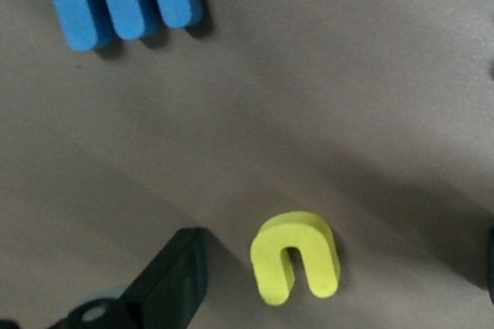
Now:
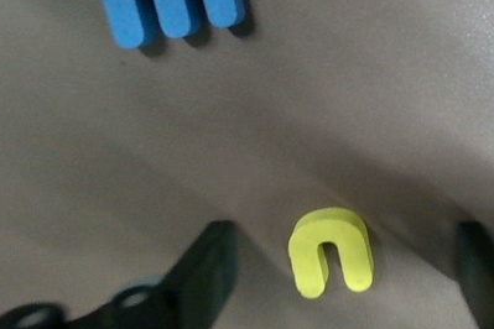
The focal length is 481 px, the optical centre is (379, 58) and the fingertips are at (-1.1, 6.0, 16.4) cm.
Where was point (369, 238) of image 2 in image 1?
[335, 242]
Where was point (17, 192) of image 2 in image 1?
out of view
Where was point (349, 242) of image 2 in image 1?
[312, 247]
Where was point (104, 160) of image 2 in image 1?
[63, 166]
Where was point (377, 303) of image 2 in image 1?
[350, 309]
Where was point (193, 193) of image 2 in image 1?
[161, 199]
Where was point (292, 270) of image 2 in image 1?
[255, 276]
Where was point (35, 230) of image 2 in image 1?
out of view
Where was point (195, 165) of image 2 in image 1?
[158, 169]
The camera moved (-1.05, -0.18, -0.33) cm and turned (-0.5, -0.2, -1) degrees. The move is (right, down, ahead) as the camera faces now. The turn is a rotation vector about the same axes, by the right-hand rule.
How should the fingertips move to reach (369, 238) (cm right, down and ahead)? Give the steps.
Match in image 1: (335, 242)
Lens distortion: small
Corrected for the turn = (335, 242) rotated by (0.5, 0.2, 1) degrees = (334, 236)
Disparity in x = 334 − 369 = -35 px
Pixels from centre = 334 − 379 = -45 px
Depth = (focal length × move right − pixels from centre × move ahead) / disparity = (481 × (-1.05) − (-45) × (-0.33)) / (-35) = (-505.05 − 14.85) / (-35) = -519.9 / (-35) = 14.9 cm
Right of the camera = (x − centre x) × depth / focal length = (369 − 379) × 14.9 / 481 = -0.3 cm
Down from the camera = (y − centre y) × depth / focal length = (238 − 58) × 14.9 / 481 = 5.6 cm
Offset = (right, down, depth) − fingertips = (-0.3, 5.6, 14.9) − (-1.1, 6.0, 16.4) = (0.8, -0.4, -1.5) cm
Would the fingertips close on that exact spot? yes
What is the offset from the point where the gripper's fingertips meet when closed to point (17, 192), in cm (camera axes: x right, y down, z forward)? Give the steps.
Match in image 1: out of view, so can't triangulate
Estimated depth ≈ 14.7 cm
Right of the camera = (x − centre x) × depth / focal length = (17 − 379) × 14.7 / 481 = -11.1 cm
Down from the camera = (y − centre y) × depth / focal length = (192 − 58) × 14.7 / 481 = 4.1 cm
Offset = (right, down, depth) − fingertips = (-11.1, 4.1, 14.7) − (-1.1, 6.0, 16.4) = (-10.0, -1.9, -1.7) cm
Would the fingertips close on that exact spot? no
